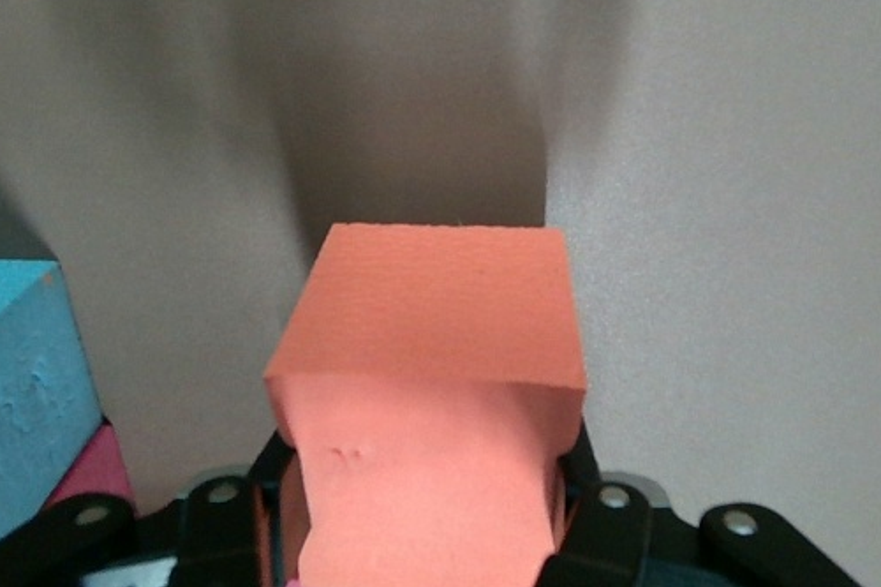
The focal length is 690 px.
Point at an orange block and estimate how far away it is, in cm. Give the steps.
Position in the image: (425, 372)
Edge pixels: (273, 407), (579, 413)
Apparent span = sqrt((579 - 273)^2 + (413 - 407)^2) = 306 px
Actual span ≈ 5.7 cm
Distance from the camera = focal length * actual span / apparent span = 690 * 5.7 / 306 = 12.9 cm
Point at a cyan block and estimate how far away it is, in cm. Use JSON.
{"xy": [6, 411], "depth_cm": 18.0}
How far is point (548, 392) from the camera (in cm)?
12.3
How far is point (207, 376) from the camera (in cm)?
21.7
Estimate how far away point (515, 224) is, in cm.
19.4
